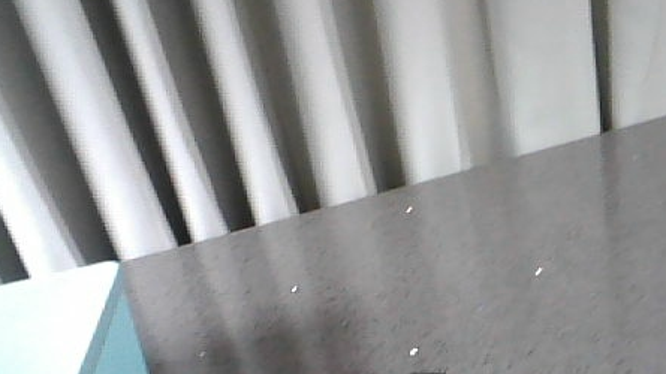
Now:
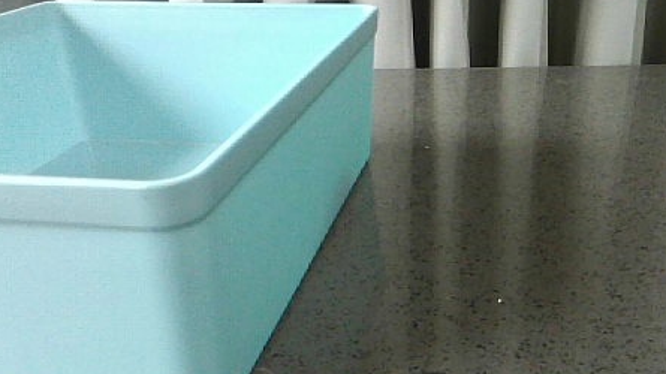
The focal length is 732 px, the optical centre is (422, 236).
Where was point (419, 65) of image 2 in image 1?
[181, 242]
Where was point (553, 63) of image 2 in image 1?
[303, 209]
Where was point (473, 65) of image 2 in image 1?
[232, 229]
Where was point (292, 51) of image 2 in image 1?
[47, 317]
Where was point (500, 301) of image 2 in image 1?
out of view
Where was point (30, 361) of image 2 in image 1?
out of view
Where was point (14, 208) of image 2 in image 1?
out of view
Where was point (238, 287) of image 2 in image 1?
out of view
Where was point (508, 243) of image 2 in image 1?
out of view
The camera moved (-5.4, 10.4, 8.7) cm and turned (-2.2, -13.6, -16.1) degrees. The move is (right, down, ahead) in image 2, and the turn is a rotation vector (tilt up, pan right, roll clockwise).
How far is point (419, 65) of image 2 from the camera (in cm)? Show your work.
In image 1: (181, 242)
Lens distortion: small
Corrected for the turn = (181, 242) rotated by (2.2, 13.6, 16.1) degrees = (372, 174)
Shift in y = 174 − 65 = 109 px
Pixels from centre = 174 − 236 = -62 px
Depth = (focal length × move down − pixels from centre × move ahead) ÷ shift = (732 × 10.4 − (-62) × 8.7) ÷ 109 = (7612.8 − (-539.4)) ÷ 109 = 8152.2 ÷ 109 = 74.8 cm
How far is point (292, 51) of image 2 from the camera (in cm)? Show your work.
In image 1: (47, 317)
Lens distortion: small
Corrected for the turn = (47, 317) rotated by (2.2, 13.6, 16.1) degrees = (241, 208)
Shift in y = 208 − 51 = 157 px
Pixels from centre = 208 − 236 = -28 px
Depth = (focal length × move down − pixels from centre × move ahead) ÷ shift = (732 × 10.4 − (-28) × 8.7) ÷ 157 = (7612.8 − (-243.6)) ÷ 157 = 7856.4 ÷ 157 = 50.0 cm
